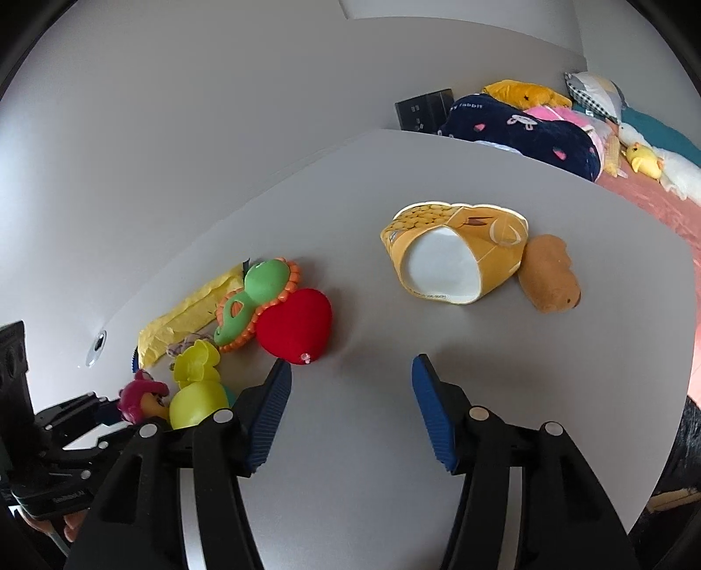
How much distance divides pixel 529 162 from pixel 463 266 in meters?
0.224

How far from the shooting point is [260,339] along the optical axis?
154 millimetres

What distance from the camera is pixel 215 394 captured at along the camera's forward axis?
12.1cm

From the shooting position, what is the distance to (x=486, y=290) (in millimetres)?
122

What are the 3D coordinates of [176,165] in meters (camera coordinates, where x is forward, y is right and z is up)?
(0.259, -0.224, 0.167)

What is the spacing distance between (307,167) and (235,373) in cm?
31.6

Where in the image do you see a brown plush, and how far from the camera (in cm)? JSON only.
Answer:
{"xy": [550, 274], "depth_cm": 11.1}

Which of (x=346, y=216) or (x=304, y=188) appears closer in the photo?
(x=346, y=216)

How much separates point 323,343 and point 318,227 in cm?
13.2

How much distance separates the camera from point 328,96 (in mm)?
322

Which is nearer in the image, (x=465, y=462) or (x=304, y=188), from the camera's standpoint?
(x=465, y=462)

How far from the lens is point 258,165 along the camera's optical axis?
1.074 feet

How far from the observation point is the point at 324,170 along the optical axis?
33.4 cm

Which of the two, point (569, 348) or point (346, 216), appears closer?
point (569, 348)

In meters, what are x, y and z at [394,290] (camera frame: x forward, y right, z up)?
(0.168, 0.027, 0.004)

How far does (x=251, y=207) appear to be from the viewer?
33.0 centimetres

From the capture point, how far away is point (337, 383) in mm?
139

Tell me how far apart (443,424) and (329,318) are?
95mm
